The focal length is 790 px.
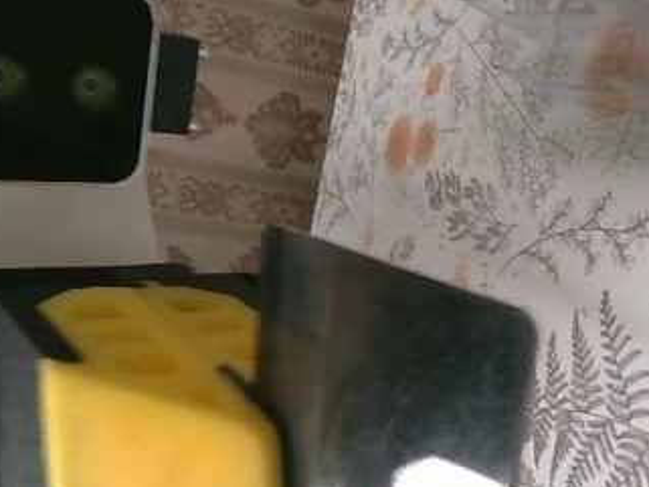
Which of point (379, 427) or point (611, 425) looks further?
point (611, 425)

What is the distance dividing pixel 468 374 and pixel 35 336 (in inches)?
3.15

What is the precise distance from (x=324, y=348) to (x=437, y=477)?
0.025 metres

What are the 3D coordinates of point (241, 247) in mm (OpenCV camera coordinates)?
(-73, 5, 731)

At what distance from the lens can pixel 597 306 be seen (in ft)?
1.030

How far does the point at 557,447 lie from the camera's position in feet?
1.063

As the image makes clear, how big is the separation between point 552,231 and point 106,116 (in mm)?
230

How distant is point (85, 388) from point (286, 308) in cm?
3.3

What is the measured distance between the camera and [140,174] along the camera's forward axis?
18.7cm

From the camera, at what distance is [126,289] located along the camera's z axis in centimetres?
16.2

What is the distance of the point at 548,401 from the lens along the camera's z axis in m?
0.335

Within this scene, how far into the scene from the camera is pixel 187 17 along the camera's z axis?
26.81 inches

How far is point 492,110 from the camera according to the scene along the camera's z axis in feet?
1.379

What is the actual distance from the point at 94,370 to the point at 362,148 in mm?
479

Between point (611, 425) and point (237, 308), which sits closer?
point (237, 308)

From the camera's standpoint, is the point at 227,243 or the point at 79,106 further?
the point at 227,243

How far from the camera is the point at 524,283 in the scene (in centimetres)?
36.6

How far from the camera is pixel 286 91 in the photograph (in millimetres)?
717

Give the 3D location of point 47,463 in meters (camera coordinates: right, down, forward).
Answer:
(-0.041, 0.033, 0.119)

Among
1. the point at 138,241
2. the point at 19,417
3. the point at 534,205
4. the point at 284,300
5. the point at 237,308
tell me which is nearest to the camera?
the point at 284,300

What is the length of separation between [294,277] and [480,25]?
1.225 ft

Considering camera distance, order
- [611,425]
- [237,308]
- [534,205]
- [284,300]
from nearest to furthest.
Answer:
[284,300]
[237,308]
[611,425]
[534,205]

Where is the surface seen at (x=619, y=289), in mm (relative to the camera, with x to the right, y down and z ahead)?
(117, 18, 303)
